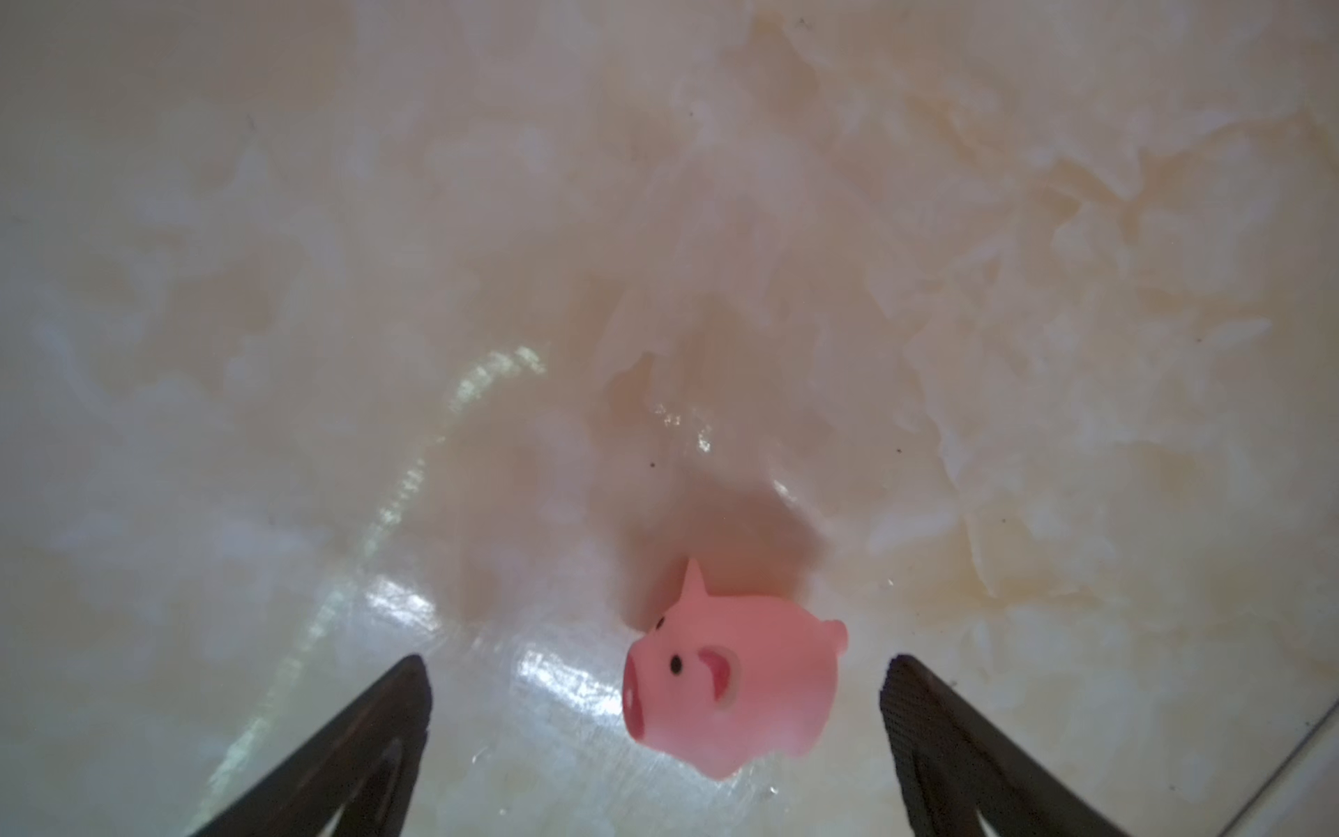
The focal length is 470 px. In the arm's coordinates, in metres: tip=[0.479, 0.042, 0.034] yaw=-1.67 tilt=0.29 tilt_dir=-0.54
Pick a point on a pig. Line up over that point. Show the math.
Pig: at (732, 669)
Going straight down, the gripper lands at: (655, 679)
Offset right in the image ≈ 0.015 m
Offset up in the image ≈ 0.005 m
Image right, in the arm's axes = (cos(yaw), sin(yaw)) = (cos(-1.67), sin(-1.67)) = (-0.099, -0.995)
Image up, in the arm's axes = (-sin(yaw), cos(yaw)) = (0.995, -0.099)
Move = offset right * image right + offset up * image up = 0.015 * (-0.099, -0.995) + 0.005 * (0.995, -0.099) = (0.003, -0.015) m
Target = tip + move = (0.479, 0.042) + (0.003, -0.015) = (0.482, 0.027) m
Distance to move = sqrt(0.003^2 + (-0.015)^2) = 0.015 m
Already lined up (within 0.02 m)? 0.015 < 0.02, so yes
